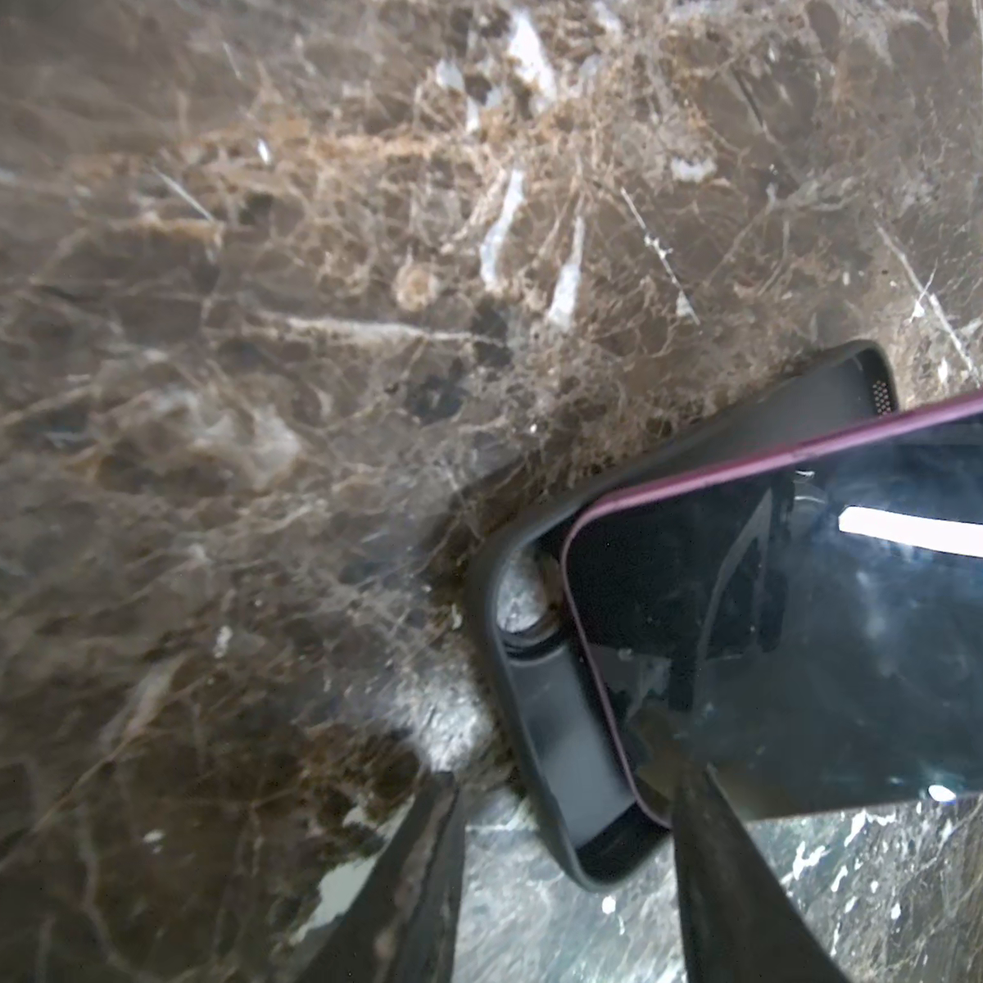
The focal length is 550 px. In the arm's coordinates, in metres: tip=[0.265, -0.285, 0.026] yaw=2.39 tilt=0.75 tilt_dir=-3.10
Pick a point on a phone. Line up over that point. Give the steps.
Phone: at (981, 596)
Spot straight below the gripper: (530, 783)
Offset right in the image ≈ 0.056 m
Offset up in the image ≈ 0.035 m
Image right, in the arm's axes = (cos(yaw), sin(yaw)) = (cos(2.39), sin(2.39)) = (-0.731, 0.683)
Image up, in the arm's axes = (-sin(yaw), cos(yaw)) = (-0.683, -0.731)
Move = offset right · image right + offset up · image up = 0.056 · (-0.731, 0.683) + 0.035 · (-0.683, -0.731) = (-0.065, 0.013) m
Goal = tip + move = (0.265, -0.285) + (-0.065, 0.013) = (0.200, -0.272) m
Distance to move = √((-0.065)² + 0.013²) = 0.066 m
Lined up to begin with (within 0.02 m)? 0.066 ≥ 0.02, so no
